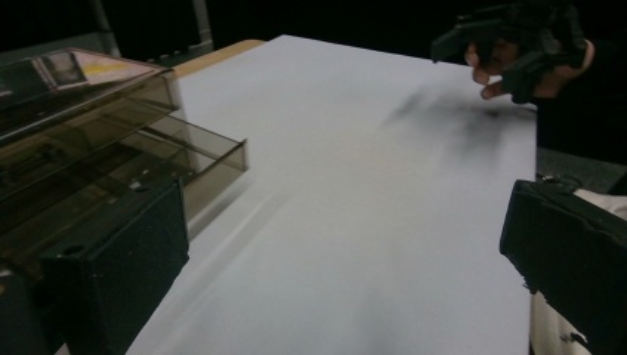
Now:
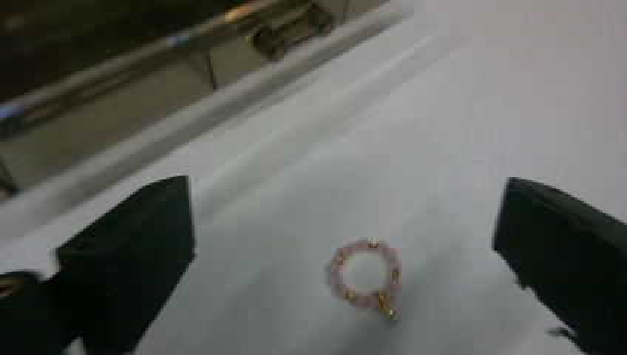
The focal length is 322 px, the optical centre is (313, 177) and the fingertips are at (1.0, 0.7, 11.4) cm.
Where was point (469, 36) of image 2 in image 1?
[289, 195]
